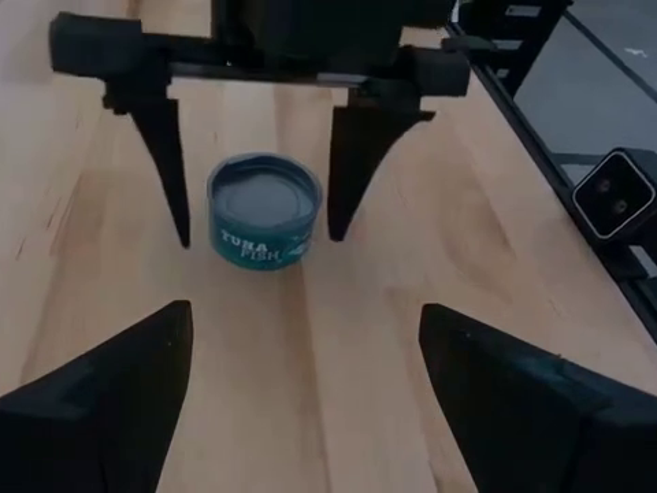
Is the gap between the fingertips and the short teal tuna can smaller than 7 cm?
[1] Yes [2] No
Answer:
[2]
